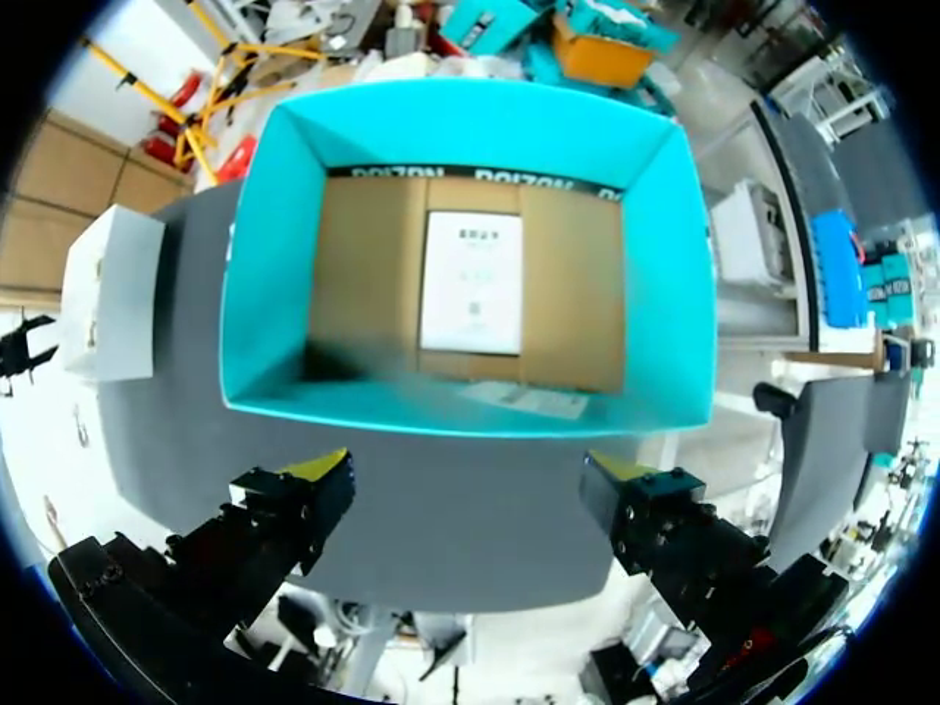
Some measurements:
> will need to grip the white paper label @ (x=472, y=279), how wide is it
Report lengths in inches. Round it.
4 in.
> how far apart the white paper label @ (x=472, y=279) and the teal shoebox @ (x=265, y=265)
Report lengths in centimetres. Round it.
22 cm.
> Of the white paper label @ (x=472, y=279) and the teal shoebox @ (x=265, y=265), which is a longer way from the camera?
The white paper label.
